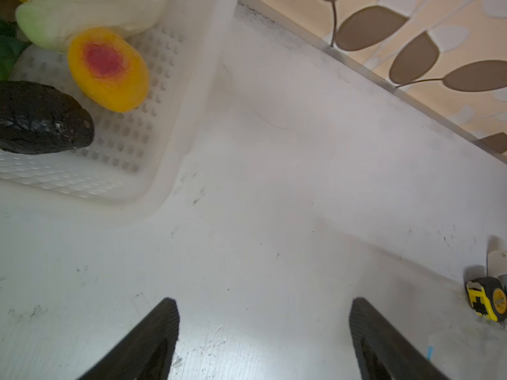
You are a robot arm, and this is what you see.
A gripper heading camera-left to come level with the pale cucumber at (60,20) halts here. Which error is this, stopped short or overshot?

stopped short

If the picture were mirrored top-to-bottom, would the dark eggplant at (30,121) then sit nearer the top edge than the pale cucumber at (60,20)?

yes

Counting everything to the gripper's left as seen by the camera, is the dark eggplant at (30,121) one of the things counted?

yes

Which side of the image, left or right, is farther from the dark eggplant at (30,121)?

right

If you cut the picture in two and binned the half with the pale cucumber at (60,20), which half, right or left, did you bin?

left

